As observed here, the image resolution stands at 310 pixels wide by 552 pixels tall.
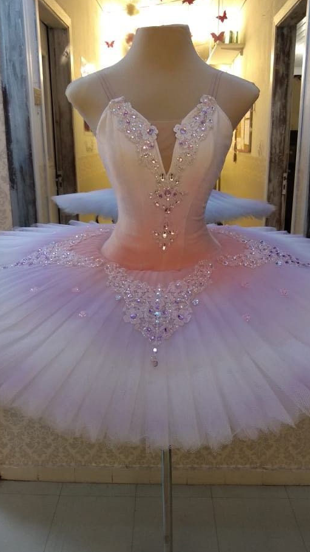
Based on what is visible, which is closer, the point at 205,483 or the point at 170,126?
the point at 170,126

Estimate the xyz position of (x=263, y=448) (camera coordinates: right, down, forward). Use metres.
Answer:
(0.38, 0.61, 1.61)

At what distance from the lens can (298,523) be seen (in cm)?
149

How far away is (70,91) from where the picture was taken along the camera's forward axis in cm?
106

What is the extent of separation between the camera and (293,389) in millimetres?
732

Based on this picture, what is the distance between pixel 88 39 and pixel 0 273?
0.77 m

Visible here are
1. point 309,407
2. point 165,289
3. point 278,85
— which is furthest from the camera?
point 278,85

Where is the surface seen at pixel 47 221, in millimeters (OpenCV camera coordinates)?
(-358, -181, 1526)

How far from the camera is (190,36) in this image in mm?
1087

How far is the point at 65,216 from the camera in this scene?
152cm

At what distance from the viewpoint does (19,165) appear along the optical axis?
1416 millimetres

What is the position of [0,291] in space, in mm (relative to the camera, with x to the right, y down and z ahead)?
(-327, 33, 967)

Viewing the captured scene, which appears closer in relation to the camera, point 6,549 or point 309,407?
point 309,407

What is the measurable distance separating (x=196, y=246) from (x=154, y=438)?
473 mm

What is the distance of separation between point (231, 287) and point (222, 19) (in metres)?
0.89

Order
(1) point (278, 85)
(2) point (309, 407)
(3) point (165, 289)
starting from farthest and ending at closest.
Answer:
(1) point (278, 85), (3) point (165, 289), (2) point (309, 407)

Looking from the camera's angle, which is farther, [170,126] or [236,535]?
[236,535]

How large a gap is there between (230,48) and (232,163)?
349mm

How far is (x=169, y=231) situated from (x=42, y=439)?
1.01 m

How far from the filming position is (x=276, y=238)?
50.7 inches

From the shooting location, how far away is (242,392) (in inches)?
28.3

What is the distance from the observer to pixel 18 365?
2.54 ft

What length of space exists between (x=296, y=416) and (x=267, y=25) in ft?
3.84
